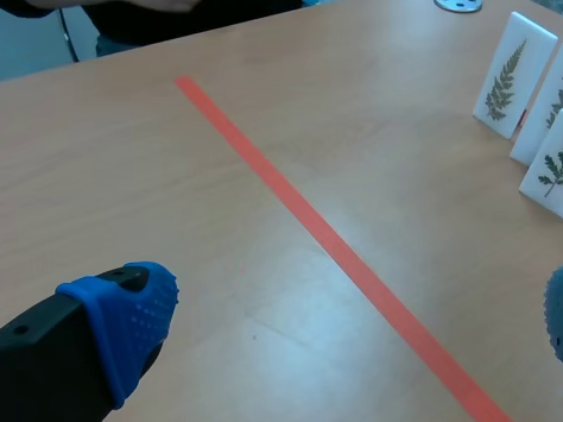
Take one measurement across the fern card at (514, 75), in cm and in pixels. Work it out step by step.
Physical span ~ 11.2 cm
Opposite edges: (493, 129), (535, 23)
Span in pixels = sqrt((535 - 493)**2 + (129 - 23)**2) = 114 px
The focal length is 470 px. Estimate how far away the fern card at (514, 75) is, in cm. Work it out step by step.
Distance from the camera = focal length * physical span / span in pixels = 470 * 11.2 / 114 = 46.2 cm
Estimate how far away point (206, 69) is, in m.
0.564
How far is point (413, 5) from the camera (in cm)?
72.1
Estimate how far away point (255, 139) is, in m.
0.484
